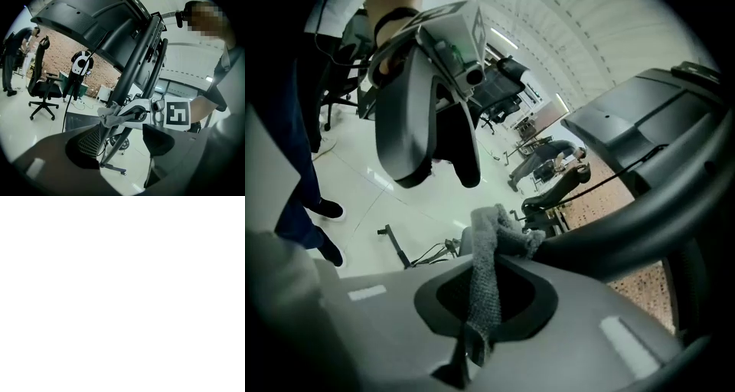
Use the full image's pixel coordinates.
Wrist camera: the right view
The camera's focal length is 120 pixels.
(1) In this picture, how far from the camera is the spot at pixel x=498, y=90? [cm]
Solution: It's roughly 76.2 cm from the lens.
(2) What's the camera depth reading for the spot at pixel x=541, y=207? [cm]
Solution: Close to 122.0 cm.
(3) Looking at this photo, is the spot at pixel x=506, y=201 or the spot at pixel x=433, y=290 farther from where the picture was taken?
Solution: the spot at pixel x=506, y=201
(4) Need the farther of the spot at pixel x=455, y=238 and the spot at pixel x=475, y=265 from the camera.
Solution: The spot at pixel x=455, y=238 is farther.
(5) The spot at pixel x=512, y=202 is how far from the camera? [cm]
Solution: Looks like 193.9 cm.
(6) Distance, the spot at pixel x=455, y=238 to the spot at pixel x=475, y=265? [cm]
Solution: Estimated: 92.2 cm.
